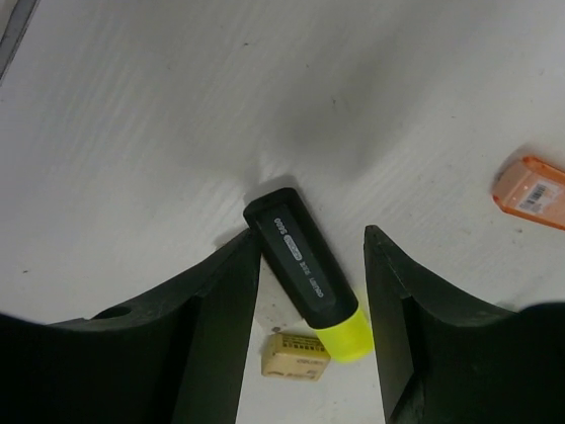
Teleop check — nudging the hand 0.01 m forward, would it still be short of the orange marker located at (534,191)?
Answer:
Yep
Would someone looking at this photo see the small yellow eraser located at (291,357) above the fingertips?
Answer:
Nope
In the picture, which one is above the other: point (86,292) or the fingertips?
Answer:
The fingertips
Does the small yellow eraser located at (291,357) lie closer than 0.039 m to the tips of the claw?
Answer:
Nope
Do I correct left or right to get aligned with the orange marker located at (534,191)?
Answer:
Right
